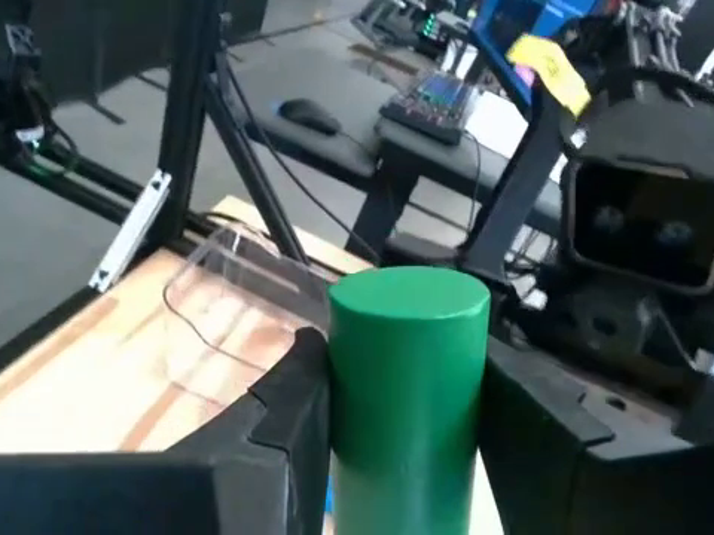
What is the distance between the camera and the green cylinder seen at (405, 378)? -> 84 mm
Of the two, the spot at (503, 222) and the spot at (594, 40), which one is farther back? -> the spot at (503, 222)
Determine the additional camera distance of the spot at (283, 73) over the spot at (460, 437). -> 930 mm
